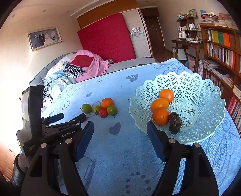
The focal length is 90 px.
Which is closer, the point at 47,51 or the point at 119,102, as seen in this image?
the point at 119,102

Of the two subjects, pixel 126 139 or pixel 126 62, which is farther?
pixel 126 62

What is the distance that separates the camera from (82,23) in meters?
2.571

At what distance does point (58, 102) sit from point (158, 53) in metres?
4.376

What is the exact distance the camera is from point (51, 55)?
1683 mm

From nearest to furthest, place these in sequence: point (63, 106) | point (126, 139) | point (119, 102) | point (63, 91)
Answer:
point (126, 139), point (119, 102), point (63, 106), point (63, 91)

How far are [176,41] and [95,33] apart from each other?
8.442 feet

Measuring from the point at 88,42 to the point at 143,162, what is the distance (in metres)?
3.642

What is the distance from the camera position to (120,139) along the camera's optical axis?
196 millimetres

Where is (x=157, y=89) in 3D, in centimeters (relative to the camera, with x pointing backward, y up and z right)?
(-25.0, 2.6, 11.0)

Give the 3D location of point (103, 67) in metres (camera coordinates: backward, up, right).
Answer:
(-1.996, 0.719, -0.369)

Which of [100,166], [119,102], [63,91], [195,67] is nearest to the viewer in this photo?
[100,166]

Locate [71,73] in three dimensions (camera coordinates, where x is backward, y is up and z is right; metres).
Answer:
(-1.194, 0.367, -0.698)

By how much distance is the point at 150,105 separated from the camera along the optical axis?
0.752 ft

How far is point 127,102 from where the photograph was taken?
0.293 meters

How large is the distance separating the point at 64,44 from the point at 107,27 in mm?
1473

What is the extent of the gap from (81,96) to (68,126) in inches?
12.22

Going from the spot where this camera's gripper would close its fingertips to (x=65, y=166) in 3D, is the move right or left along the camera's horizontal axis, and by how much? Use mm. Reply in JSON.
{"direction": "left", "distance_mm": 39}

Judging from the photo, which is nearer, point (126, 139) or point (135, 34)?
point (126, 139)

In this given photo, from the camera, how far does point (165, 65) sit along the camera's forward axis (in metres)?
0.442

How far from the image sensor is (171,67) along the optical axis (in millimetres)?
386

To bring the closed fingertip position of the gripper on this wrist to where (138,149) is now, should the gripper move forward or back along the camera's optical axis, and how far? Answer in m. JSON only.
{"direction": "forward", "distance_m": 0.033}

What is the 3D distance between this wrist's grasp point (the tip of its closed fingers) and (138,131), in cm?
8.8

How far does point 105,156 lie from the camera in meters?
0.169

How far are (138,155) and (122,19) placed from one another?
3263 millimetres

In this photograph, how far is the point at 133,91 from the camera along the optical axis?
33.1 cm

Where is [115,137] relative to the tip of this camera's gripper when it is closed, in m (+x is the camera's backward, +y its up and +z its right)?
(-0.076, -0.053, -0.011)
